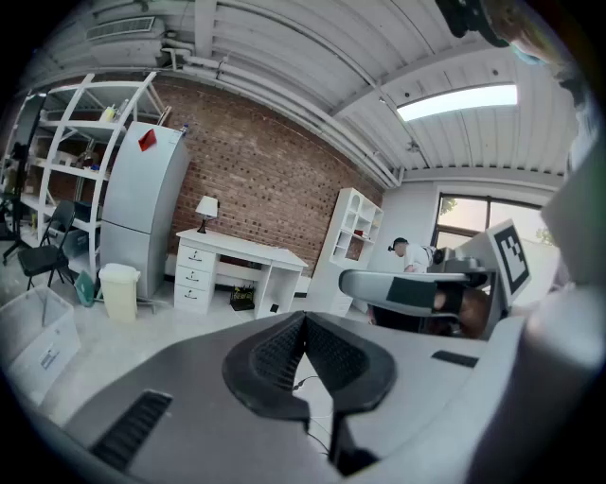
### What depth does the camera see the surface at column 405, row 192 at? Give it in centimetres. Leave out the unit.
259.4

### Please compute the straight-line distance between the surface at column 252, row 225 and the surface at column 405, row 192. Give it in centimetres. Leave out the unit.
307.9

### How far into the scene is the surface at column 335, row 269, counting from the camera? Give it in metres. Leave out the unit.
2.004

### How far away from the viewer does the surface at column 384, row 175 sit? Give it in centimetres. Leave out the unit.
248.8

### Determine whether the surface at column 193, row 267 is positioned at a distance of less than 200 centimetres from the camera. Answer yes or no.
yes

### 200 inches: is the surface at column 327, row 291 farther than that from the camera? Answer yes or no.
no

